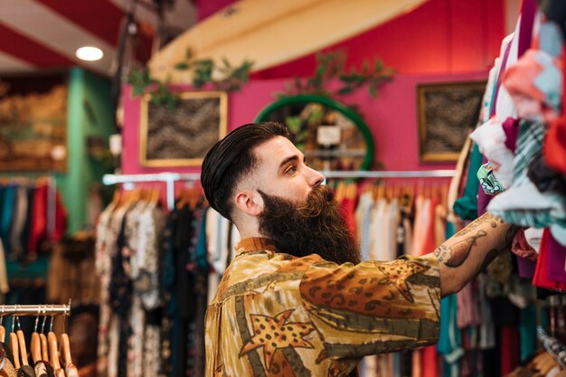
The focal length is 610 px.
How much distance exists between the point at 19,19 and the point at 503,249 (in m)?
5.87

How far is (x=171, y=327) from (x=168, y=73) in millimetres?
1880

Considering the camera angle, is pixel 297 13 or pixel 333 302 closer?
pixel 333 302

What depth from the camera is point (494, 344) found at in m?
3.61

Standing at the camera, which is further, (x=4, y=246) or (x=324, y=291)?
(x=4, y=246)

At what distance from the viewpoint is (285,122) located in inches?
170

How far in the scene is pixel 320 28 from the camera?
14.8 ft

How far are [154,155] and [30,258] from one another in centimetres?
345

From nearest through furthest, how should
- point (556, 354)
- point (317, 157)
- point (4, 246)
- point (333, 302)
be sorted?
point (333, 302) → point (556, 354) → point (317, 157) → point (4, 246)

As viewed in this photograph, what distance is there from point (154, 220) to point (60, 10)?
2.85 meters

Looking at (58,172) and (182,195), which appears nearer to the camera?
(182,195)

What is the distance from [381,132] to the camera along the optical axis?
4.32 meters

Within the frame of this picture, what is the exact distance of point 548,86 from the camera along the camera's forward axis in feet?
2.99

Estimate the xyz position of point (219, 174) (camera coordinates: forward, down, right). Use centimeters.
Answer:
(173, -4, -18)

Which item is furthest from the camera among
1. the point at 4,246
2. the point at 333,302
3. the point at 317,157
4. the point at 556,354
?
the point at 4,246

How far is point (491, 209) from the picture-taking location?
106 centimetres

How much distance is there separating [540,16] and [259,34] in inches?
149

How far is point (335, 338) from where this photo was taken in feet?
4.68

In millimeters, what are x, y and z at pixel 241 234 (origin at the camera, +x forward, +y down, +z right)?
(1759, 133, -119)

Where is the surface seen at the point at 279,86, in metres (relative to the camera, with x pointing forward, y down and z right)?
(4.48, -0.75, -0.02)

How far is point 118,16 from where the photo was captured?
614 centimetres

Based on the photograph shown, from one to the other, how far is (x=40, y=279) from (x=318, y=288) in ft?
21.8

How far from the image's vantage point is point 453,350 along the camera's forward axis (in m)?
3.60
